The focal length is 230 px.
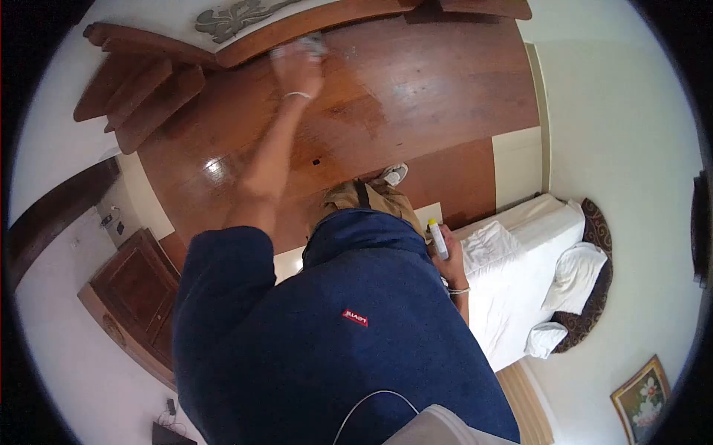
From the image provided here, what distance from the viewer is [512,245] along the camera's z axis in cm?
106.9

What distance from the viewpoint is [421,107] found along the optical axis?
50.4 cm

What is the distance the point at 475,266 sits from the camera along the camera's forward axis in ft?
3.427

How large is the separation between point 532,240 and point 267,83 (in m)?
1.410

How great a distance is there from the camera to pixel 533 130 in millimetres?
1237

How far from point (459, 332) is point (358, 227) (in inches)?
9.67

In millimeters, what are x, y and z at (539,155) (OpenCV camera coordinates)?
(1433, -594, 1335)

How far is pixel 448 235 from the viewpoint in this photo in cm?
48.4

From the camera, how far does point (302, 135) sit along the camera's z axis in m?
0.512

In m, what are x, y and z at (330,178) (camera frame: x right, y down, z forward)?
(-0.076, -0.133, 0.575)

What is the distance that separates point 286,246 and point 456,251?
0.931m

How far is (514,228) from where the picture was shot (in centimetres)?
113.1

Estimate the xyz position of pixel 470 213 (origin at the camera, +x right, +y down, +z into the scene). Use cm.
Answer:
(76.9, -12.0, 146.2)

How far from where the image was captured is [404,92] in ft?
1.587

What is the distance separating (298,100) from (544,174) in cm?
194.5

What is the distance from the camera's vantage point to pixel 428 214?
5.036 ft
